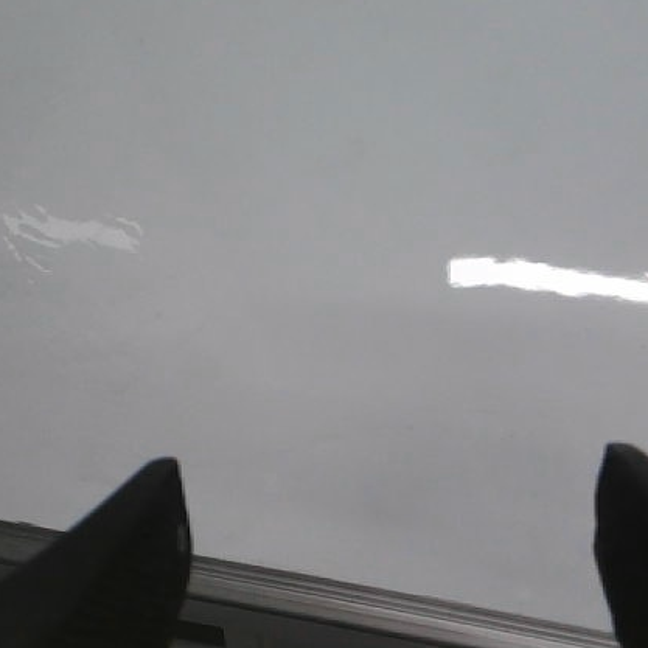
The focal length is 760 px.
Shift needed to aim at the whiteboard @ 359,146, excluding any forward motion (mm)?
Left: 13 millimeters, up: 13 millimeters
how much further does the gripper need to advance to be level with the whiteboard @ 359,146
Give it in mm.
257 millimeters
